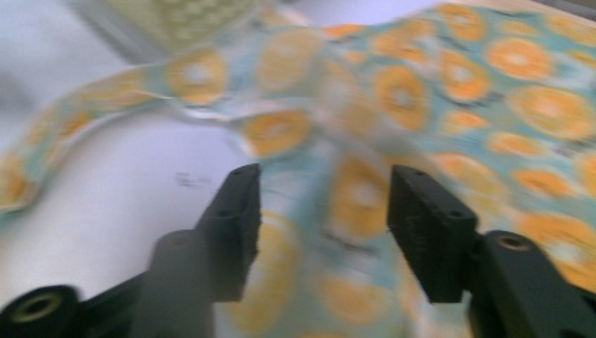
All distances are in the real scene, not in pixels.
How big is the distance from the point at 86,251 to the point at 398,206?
172 mm

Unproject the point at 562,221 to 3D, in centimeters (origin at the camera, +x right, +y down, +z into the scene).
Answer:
(14.5, 2.9, 16.6)

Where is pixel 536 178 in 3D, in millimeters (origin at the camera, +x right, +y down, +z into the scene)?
(144, 6, 183)

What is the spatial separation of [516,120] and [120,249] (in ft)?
0.871

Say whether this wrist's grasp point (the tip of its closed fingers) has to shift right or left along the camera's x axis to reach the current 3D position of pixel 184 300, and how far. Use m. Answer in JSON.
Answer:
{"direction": "left", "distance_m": 0.028}

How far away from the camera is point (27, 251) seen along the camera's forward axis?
17.2 centimetres

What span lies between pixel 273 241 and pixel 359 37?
20.2 cm

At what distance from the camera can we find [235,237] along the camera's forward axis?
72 millimetres

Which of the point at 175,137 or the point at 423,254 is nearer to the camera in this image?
the point at 423,254

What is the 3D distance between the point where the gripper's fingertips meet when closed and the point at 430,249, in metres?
0.047

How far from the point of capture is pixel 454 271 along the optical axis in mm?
70

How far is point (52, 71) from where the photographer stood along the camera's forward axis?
0.875 feet

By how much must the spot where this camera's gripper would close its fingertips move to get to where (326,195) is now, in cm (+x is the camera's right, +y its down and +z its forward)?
(0.8, 0.9, 6.6)

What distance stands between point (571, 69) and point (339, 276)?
244 millimetres

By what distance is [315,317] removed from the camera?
0.142m

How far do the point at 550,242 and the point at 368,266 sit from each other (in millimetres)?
98

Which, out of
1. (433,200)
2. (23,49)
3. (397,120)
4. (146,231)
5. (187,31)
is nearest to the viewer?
(433,200)

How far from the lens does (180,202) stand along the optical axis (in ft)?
0.607

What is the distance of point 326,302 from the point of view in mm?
146

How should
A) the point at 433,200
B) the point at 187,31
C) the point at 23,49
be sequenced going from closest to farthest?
the point at 433,200
the point at 187,31
the point at 23,49

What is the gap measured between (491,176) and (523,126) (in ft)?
0.176

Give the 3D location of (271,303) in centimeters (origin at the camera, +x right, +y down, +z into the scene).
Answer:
(-1.2, 6.5, 14.8)

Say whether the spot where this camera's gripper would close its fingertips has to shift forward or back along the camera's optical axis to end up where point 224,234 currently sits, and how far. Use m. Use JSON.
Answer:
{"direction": "back", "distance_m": 0.041}

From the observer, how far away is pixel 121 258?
16.6cm

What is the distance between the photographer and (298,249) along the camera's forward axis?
0.162m

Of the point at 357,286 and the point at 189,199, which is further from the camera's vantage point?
the point at 189,199

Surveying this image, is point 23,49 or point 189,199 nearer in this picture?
point 189,199
